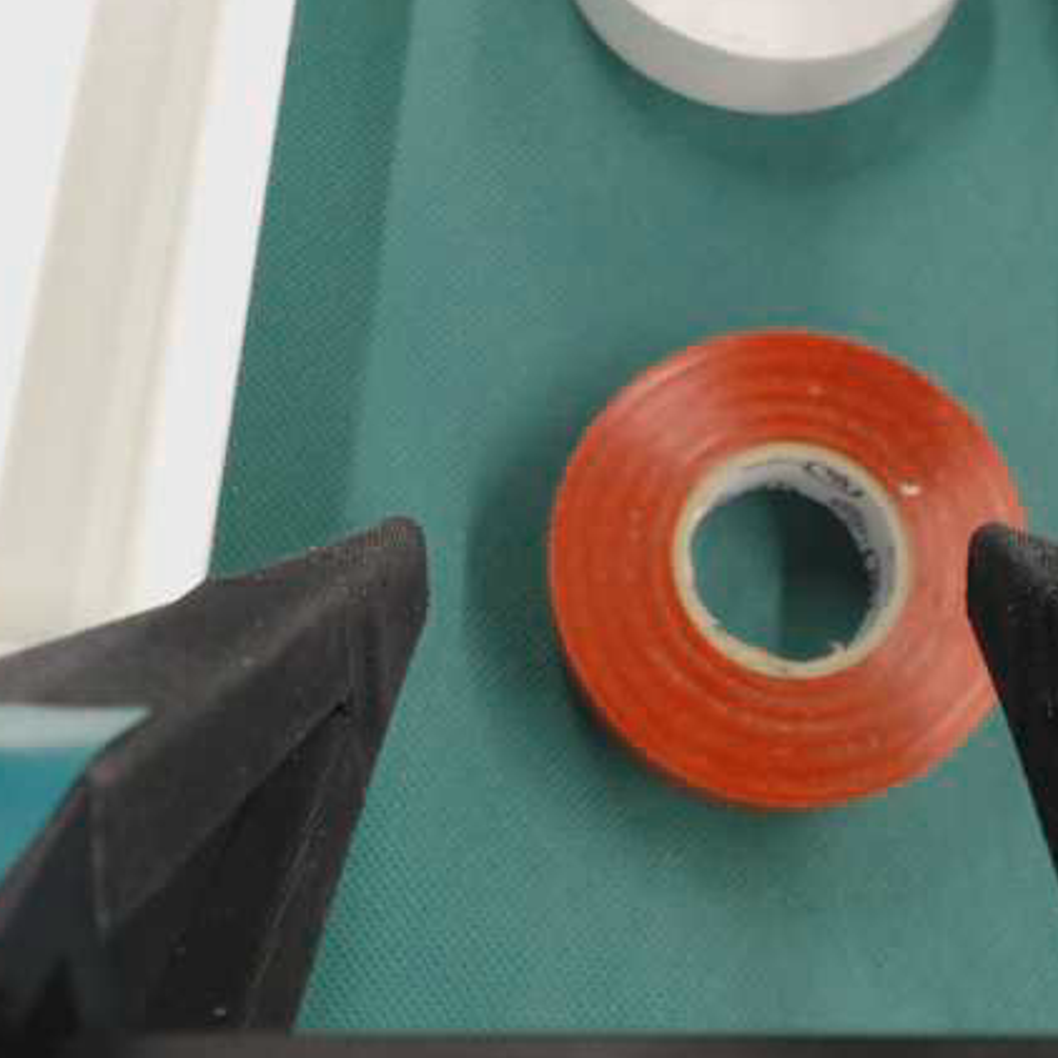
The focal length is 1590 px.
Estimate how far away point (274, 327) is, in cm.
25.7
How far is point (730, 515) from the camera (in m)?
0.258
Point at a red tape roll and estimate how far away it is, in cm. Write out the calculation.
Pixel: (818, 417)
Edges: (741, 802), (817, 337)
Span in the image = √((817 - 741)² + (802 - 337)²) = 471 px
Physical span ≈ 7.2 cm
Distance = focal length × physical span / span in the image = 1590 × 7.2 / 471 = 24.3 cm
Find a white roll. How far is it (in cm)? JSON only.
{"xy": [745, 23], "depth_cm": 26.1}
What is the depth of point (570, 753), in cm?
24.5
